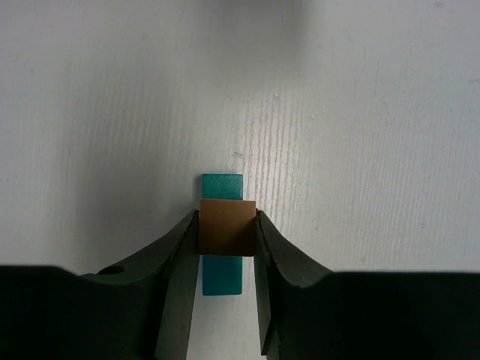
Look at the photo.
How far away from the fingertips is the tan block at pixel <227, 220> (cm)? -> 1.8 centimetres.
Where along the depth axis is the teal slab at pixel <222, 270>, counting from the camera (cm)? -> 18.1 centimetres.
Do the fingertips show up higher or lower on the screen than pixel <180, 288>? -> Higher.
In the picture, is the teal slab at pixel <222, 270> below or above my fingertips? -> Below.
